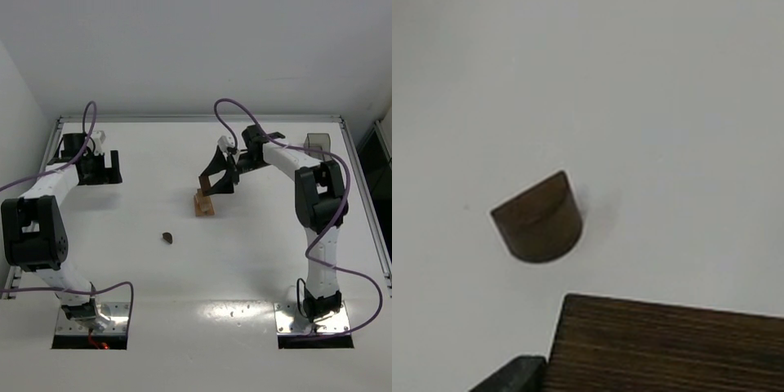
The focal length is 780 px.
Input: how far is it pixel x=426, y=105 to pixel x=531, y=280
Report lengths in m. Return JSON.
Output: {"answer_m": 0.129}
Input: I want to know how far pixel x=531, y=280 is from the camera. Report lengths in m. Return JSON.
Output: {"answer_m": 0.336}
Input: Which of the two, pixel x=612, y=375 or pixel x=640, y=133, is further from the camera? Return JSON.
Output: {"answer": "pixel x=640, y=133"}
